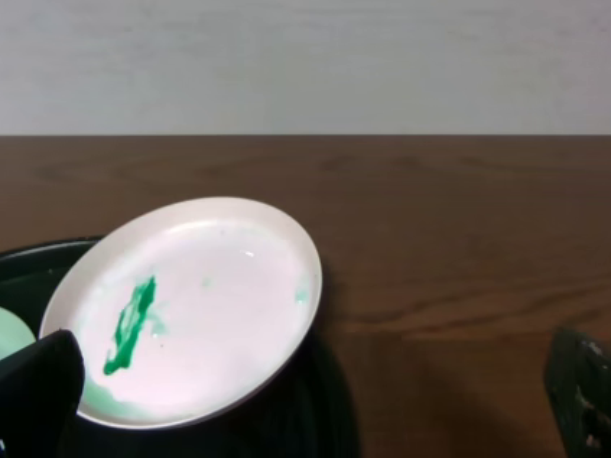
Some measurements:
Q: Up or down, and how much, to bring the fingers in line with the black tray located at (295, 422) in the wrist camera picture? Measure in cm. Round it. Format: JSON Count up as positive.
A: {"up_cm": -15}
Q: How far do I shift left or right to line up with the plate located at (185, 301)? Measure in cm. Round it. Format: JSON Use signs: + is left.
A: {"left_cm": 8}
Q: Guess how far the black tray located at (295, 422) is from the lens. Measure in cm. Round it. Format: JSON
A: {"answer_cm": 26}
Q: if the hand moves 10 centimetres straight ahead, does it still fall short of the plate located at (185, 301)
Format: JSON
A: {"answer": true}
